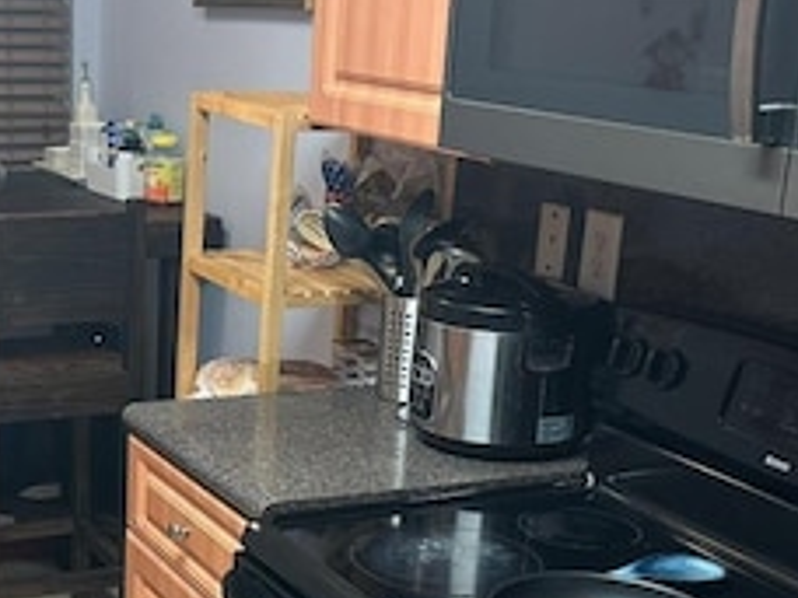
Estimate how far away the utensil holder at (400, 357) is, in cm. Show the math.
Endpoints: (406, 296), (396, 415)
True size ≈ 18.2 cm
Apparent size = √((406 - 396)² + (415 - 296)²) = 119 px
Focal length ≈ 1550 px
Depth = focal length × true size / apparent size = 1550 × 18.2 / 119 = 237.1 cm
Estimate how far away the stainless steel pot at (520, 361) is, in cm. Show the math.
Endpoints: (411, 359), (605, 359)
True size ≈ 26.3 cm
Apparent size = 605 - 411 = 194 px
Depth = focal length × true size / apparent size = 1550 × 26.3 / 194 = 210.1 cm
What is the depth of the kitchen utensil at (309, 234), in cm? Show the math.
Endpoints: (299, 192), (319, 267)
True size ≈ 13.4 cm
Apparent size = √((319 - 299)² + (267 - 192)²) = 78 px
Depth = focal length × true size / apparent size = 1550 × 13.4 / 78 = 266.3 cm
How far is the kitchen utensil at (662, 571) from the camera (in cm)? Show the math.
Endpoints: (611, 571), (728, 571)
True size ≈ 13.5 cm
Apparent size = 728 - 611 = 117 px
Depth = focal length × true size / apparent size = 1550 × 13.5 / 117 = 178.8 cm
